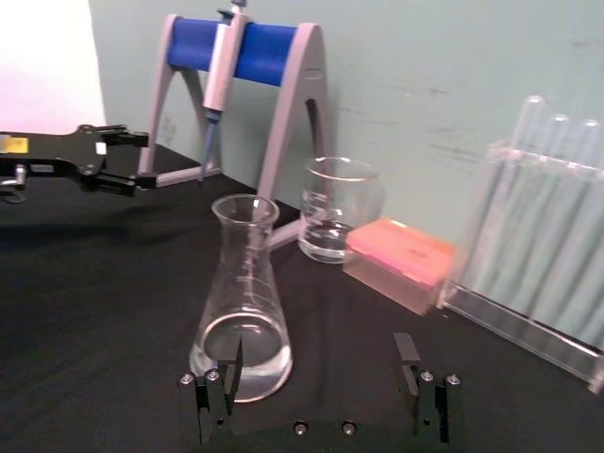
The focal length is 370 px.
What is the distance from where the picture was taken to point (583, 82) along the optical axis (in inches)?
13.01

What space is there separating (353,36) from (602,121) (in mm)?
289

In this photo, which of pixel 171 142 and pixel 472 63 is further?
pixel 171 142

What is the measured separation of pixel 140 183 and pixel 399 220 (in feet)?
1.069

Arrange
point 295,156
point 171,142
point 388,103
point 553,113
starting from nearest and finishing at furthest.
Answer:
point 553,113, point 388,103, point 295,156, point 171,142

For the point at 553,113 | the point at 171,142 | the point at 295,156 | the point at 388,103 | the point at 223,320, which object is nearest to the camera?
the point at 223,320

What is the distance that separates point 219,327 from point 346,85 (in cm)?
36.9

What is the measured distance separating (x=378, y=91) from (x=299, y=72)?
11.5 centimetres

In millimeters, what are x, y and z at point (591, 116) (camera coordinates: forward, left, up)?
(334, -265, 100)

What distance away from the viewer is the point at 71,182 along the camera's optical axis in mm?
620

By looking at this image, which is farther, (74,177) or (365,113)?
(365,113)

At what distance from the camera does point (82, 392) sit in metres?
0.278

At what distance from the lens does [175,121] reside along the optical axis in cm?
81.4

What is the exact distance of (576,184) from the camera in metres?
0.349

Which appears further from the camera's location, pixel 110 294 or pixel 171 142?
pixel 171 142

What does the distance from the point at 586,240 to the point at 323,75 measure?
0.328 m

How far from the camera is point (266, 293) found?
0.276 meters

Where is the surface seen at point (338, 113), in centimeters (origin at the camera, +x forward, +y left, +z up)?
(52.1, -5.4, 15.9)

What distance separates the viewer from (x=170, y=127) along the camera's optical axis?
32.80 inches

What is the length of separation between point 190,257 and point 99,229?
0.141 m

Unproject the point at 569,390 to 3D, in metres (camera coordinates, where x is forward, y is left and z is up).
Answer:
(0.329, -0.241, -0.146)

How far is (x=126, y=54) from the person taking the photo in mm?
875

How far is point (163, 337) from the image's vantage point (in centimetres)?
33.6
